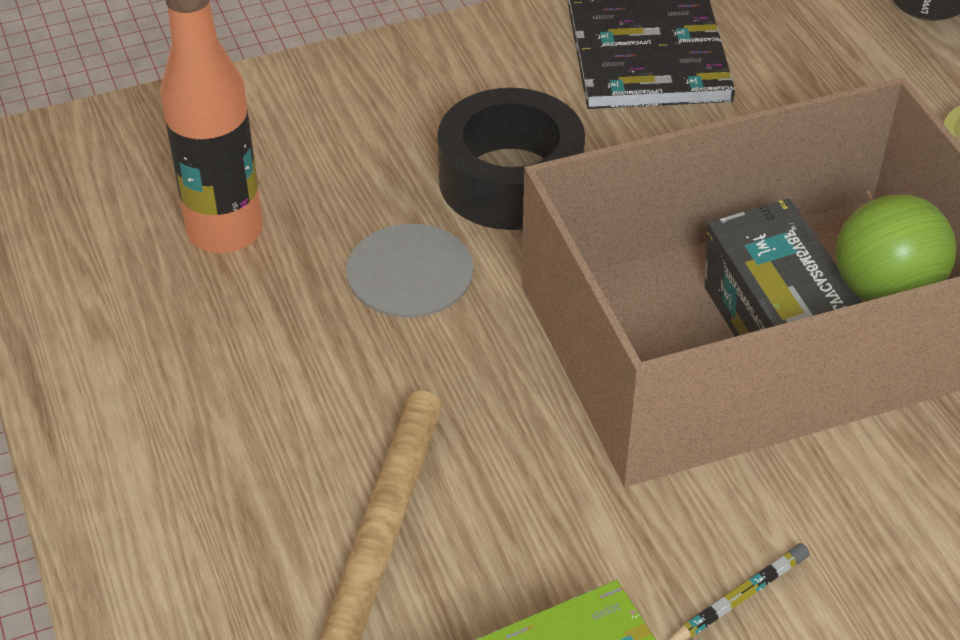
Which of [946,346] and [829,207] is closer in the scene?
[946,346]

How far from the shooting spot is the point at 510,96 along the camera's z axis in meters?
1.295

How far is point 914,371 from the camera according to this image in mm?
1109

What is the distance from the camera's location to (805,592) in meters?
1.033

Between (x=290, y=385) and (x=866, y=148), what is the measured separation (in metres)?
0.471

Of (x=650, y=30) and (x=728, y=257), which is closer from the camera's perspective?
(x=728, y=257)

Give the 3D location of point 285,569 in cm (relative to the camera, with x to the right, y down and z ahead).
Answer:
(-12.6, 16.1, 104.5)

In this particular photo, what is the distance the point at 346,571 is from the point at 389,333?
0.737 feet

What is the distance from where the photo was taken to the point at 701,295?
120.7 centimetres

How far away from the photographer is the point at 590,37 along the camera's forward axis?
4.602ft

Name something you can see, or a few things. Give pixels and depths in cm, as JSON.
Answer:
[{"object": "coaster", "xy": [410, 270], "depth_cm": 122.4}]

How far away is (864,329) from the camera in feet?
3.456

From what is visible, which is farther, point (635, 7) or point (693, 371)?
point (635, 7)

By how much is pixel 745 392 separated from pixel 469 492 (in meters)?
0.196

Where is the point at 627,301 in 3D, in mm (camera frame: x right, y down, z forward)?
(110, -14, 1203)

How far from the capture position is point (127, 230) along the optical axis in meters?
1.260

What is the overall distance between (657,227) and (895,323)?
22.0 cm

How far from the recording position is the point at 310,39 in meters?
2.628
